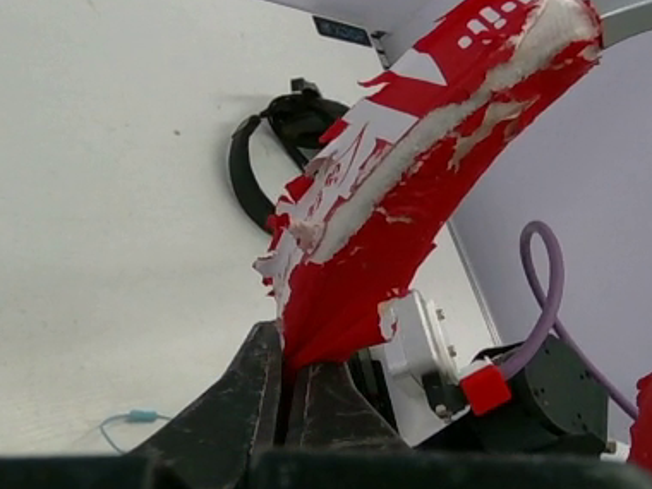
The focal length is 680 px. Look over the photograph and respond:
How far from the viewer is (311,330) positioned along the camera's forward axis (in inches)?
4.55

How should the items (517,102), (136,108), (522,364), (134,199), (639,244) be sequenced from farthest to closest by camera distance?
1. (639,244)
2. (136,108)
3. (134,199)
4. (522,364)
5. (517,102)

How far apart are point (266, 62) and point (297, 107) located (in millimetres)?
119

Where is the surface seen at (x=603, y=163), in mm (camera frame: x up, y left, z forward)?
(100, -347, 845)

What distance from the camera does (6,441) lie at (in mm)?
471

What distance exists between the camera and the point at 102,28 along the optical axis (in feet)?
2.280

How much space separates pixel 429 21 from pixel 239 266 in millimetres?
557

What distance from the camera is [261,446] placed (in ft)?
0.270

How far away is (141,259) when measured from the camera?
606mm

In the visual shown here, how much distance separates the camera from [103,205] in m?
0.606

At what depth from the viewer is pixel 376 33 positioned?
1.063m

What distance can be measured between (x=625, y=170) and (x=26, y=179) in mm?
672

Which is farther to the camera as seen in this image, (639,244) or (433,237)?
(639,244)

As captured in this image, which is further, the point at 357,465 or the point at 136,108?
the point at 136,108

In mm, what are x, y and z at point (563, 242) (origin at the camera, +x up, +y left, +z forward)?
(2, -312, 884)

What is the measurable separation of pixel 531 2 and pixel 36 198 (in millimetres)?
545

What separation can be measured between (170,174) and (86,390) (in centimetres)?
23.7

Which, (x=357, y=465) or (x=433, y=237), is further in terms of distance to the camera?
(x=433, y=237)

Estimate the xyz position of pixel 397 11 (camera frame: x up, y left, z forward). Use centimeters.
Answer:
(34.9, -10.7, 102.1)

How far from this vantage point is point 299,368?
0.380 ft

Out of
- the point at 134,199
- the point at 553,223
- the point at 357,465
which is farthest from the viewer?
the point at 553,223

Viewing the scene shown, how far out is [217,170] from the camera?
70.9 cm
